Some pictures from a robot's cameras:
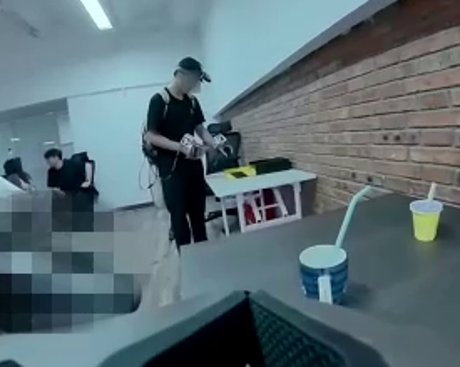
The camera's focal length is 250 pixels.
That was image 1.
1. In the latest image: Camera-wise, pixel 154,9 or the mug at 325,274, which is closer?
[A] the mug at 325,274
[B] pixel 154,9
[A]
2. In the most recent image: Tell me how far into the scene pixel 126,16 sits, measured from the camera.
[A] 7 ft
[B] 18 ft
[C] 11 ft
[C]
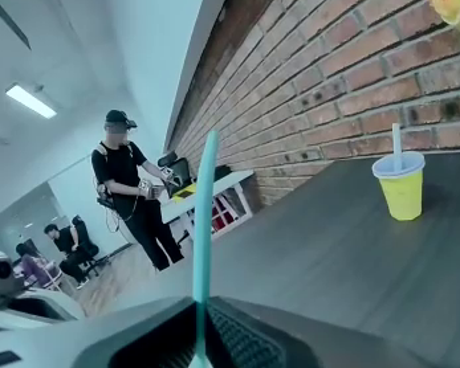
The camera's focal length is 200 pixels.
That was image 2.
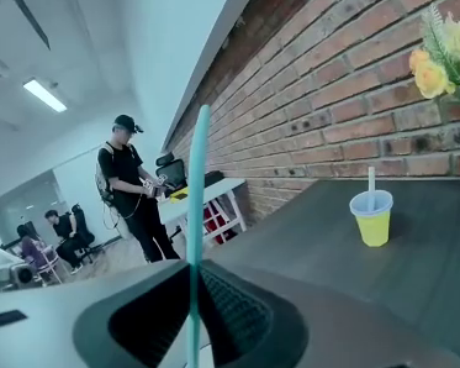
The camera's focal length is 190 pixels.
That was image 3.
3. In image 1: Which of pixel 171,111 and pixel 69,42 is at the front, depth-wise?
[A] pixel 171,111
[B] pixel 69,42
[A]
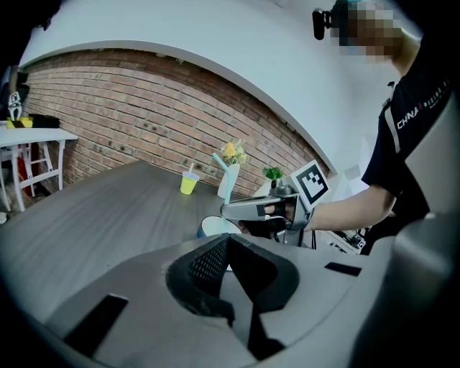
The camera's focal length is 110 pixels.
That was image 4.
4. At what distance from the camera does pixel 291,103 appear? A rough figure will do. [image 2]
2 ft
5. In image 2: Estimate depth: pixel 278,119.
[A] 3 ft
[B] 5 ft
[A]
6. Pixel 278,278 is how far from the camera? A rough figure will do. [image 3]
1 ft
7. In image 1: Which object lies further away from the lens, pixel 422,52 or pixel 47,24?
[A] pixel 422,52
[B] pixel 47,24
[B]
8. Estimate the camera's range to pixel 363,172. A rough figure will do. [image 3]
2 ft
